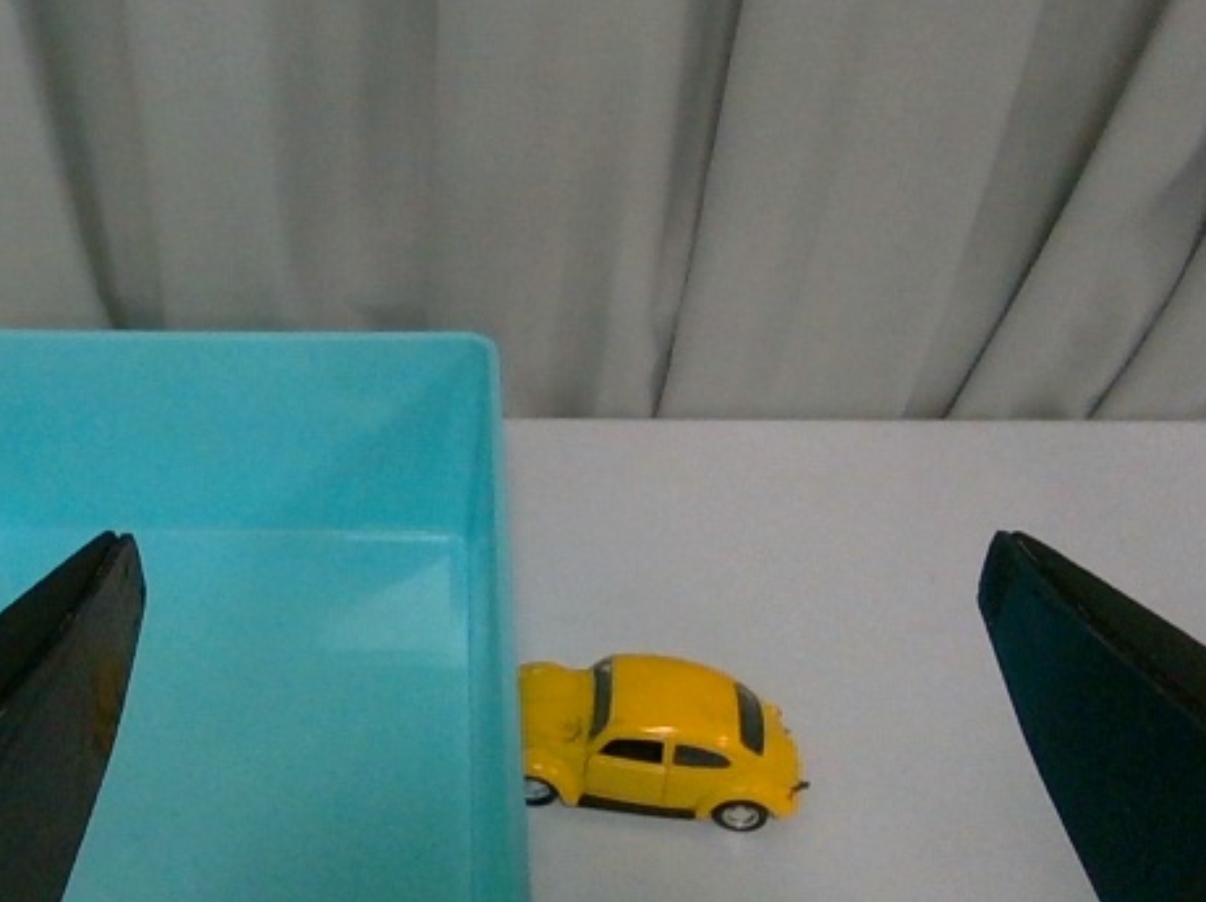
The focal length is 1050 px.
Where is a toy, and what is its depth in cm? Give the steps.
Position in the image: (663, 741)
Endpoints: (651, 812), (673, 657)
Size in the image = sqrt((673 - 651)**2 + (812 - 657)**2) = 157 px
Actual size ~ 5.1 cm
Depth = focal length * actual size / size in the image = 1050 * 5.1 / 157 = 34.1 cm
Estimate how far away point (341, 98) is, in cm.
45.6
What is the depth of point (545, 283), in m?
0.504
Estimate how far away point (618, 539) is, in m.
0.475
